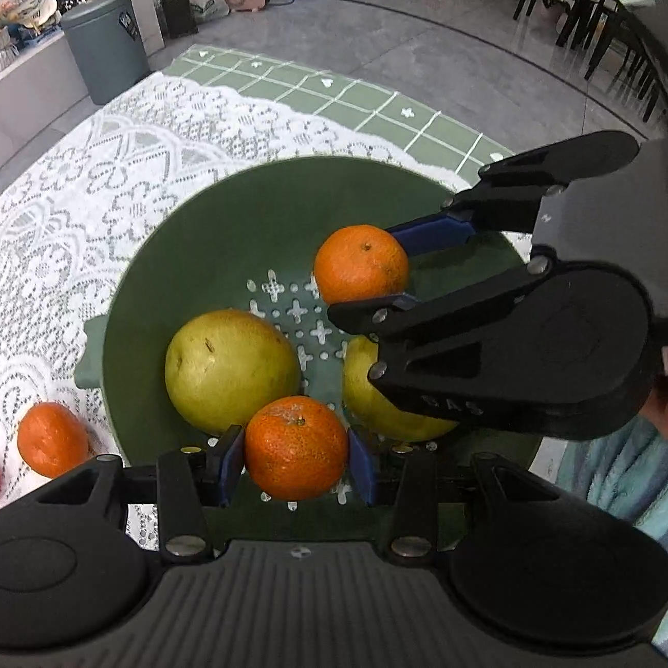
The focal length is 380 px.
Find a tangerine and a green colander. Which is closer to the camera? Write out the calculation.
Tangerine: pixel (297, 447), depth ≈ 13.3 cm
Green colander: pixel (216, 226), depth ≈ 19.3 cm
Compare the depths: 13.3 < 19.3
Closer: tangerine
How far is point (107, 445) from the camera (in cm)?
21.2
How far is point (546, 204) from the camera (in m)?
0.103
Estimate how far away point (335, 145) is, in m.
0.307
